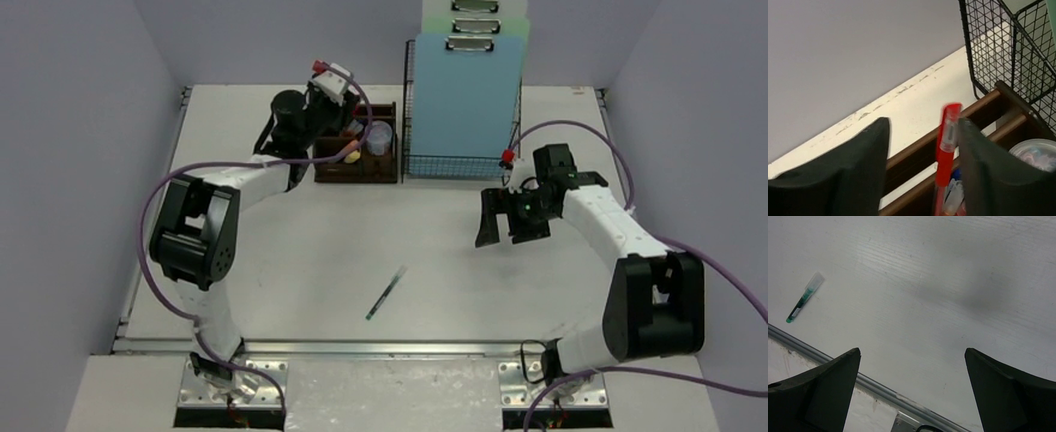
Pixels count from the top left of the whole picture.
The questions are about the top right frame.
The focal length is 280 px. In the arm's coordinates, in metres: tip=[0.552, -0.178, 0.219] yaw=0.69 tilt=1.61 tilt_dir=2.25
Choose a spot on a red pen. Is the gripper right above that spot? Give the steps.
Red pen: pixel (944, 161)
Where the gripper would land: (939, 166)
Offset right in the picture: about 0.004 m
Offset up in the picture: about -0.001 m
Picture right, in the arm's axes = (cos(yaw), sin(yaw)) = (cos(0.69), sin(0.69)) = (0.771, 0.637)
Picture up, in the arm's axes = (-sin(yaw), cos(yaw)) = (-0.637, 0.771)
Move = offset right * picture right + offset up * picture up = 0.004 * (0.771, 0.637) + (-0.001) * (-0.637, 0.771) = (0.004, 0.002) m
New position = tip + move = (0.552, -0.178) + (0.004, 0.002) = (0.556, -0.176) m
Distance to move = sqrt(0.004^2 + 0.002^2) = 0.004 m
Lined up (within 0.02 m)? 0.004 < 0.02, so yes
